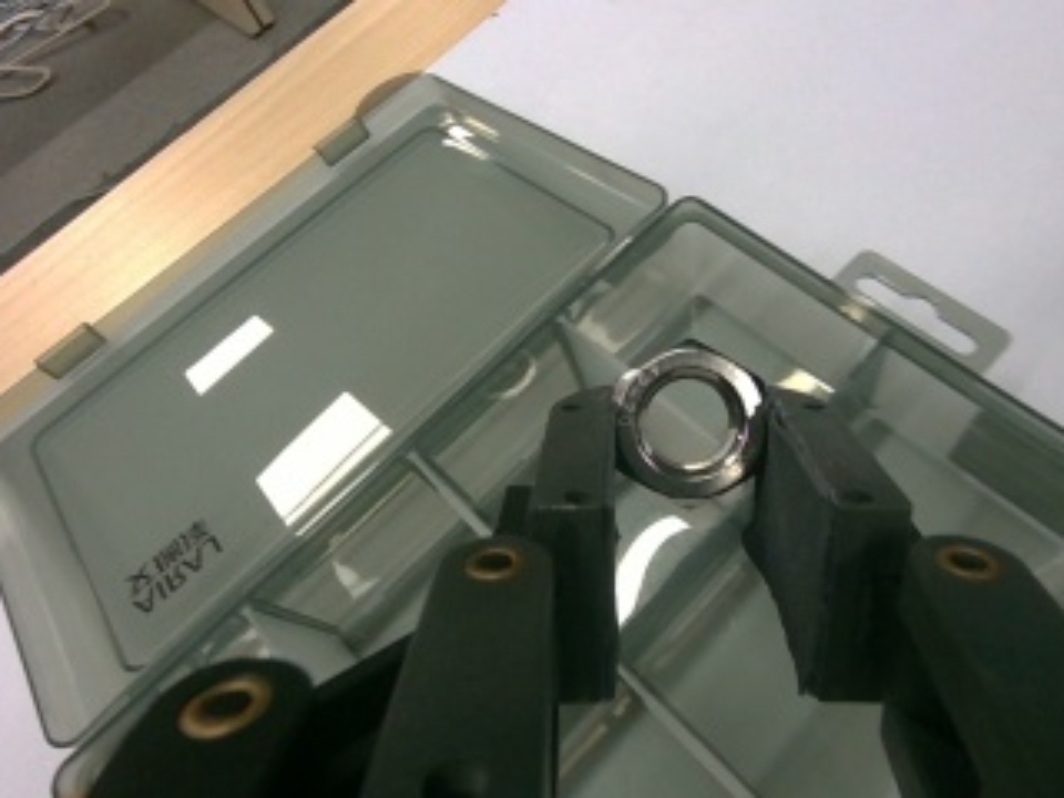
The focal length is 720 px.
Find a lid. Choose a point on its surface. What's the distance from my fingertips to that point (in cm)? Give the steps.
Where the fingertips would meet: pixel (689, 446), depth ≈ 11.4 cm
Lid: pixel (307, 450), depth ≈ 21.4 cm
Forward = object depth - fingertip depth = 21.4 - 11.4 = 10.0 cm
Right of the fingertips ≈ -10.5 cm
Down from the fingertips ≈ 0.8 cm
Distance = sqrt(forward^2 + right^2 + down^2) = sqrt(10.0^2 + (-10.5)^2 + 0.8^2) = 14.5 cm
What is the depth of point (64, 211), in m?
1.26
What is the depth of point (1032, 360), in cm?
20.0
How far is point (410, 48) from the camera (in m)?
0.34
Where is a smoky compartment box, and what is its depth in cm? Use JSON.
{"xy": [989, 483], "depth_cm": 17.7}
